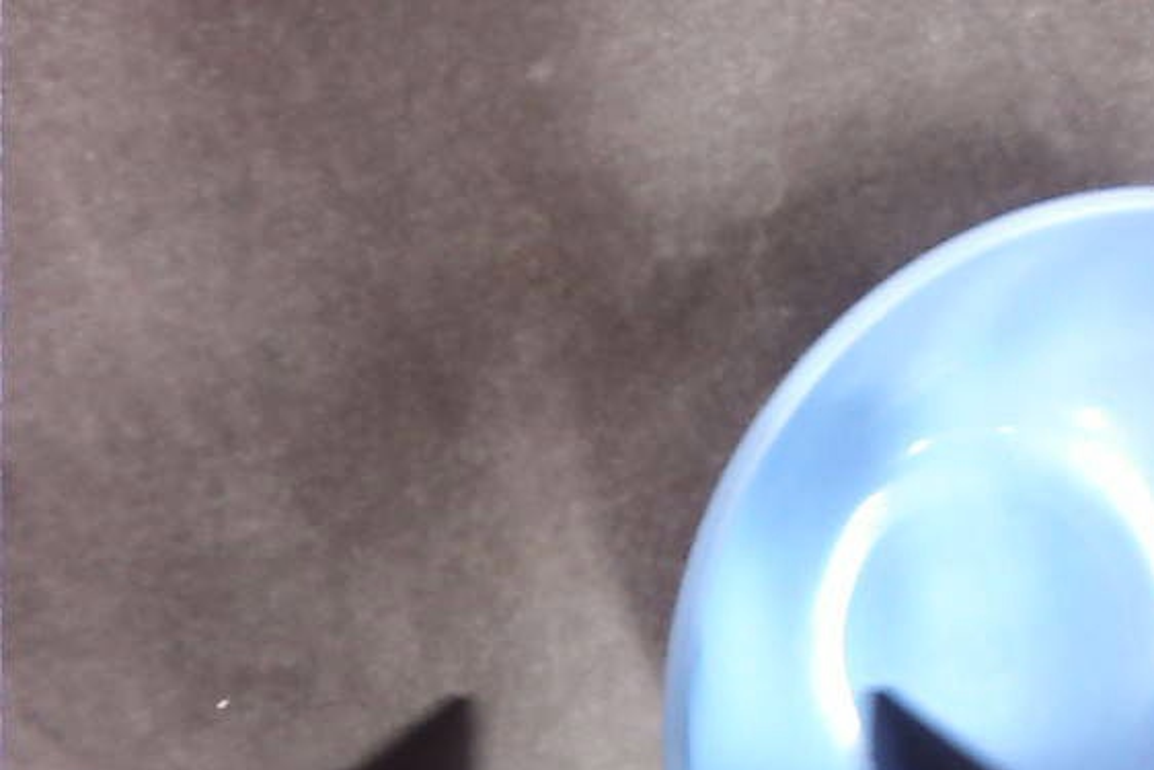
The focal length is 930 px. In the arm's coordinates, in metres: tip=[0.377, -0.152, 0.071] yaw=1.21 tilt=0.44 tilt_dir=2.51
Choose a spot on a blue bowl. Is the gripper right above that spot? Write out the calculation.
Blue bowl: pixel (1015, 504)
Where the gripper would land: (680, 717)
Offset right in the picture ≈ 0.064 m
Offset up in the picture ≈ 0.029 m
Picture right, in the arm's axes = (cos(yaw), sin(yaw)) = (cos(1.21), sin(1.21)) = (0.353, 0.936)
Picture up, in the arm's axes = (-sin(yaw), cos(yaw)) = (-0.936, 0.353)
Move = offset right · picture right + offset up · picture up = 0.064 · (0.353, 0.936) + 0.029 · (-0.936, 0.353) = (-0.005, 0.070) m
Goal = tip + move = (0.377, -0.152) + (-0.005, 0.070) = (0.372, -0.082) m
Distance to move = √((-0.005)² + 0.070²) = 0.070 m
Lined up (within 0.02 m)? 0.070 ≥ 0.02, so no
